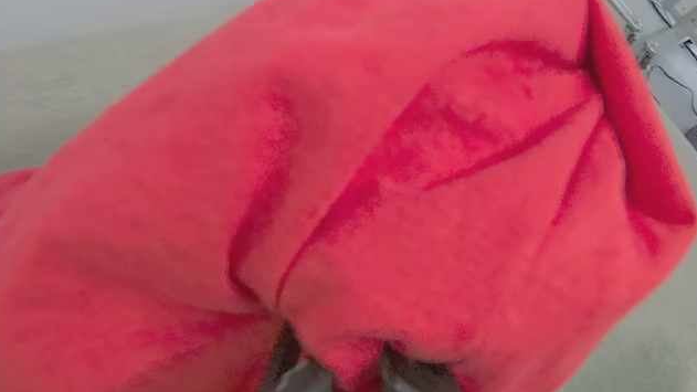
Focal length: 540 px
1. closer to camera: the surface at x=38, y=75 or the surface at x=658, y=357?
Pretty sure it's the surface at x=38, y=75.
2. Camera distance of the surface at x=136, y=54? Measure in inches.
Estimated at 12.2 inches.
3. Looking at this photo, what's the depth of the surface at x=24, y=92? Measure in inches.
About 10.6 inches.
